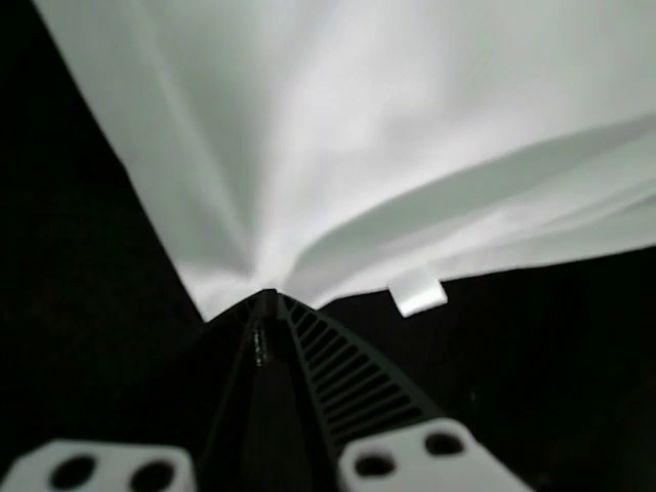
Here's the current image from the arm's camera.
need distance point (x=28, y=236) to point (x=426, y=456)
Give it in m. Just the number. 0.129
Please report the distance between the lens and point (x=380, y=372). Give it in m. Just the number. 0.094
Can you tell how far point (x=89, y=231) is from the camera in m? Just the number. 0.141
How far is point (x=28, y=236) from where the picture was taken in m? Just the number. 0.141
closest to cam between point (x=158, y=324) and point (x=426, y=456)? point (x=426, y=456)
